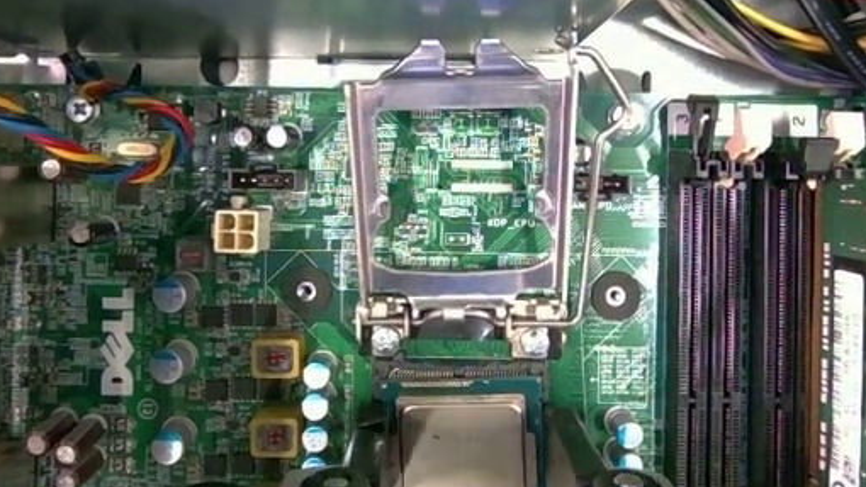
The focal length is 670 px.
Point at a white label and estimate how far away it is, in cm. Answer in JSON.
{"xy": [118, 348], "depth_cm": 16.4}
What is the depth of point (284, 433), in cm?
15.8
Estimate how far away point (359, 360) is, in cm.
16.4
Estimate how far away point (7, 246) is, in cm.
14.8
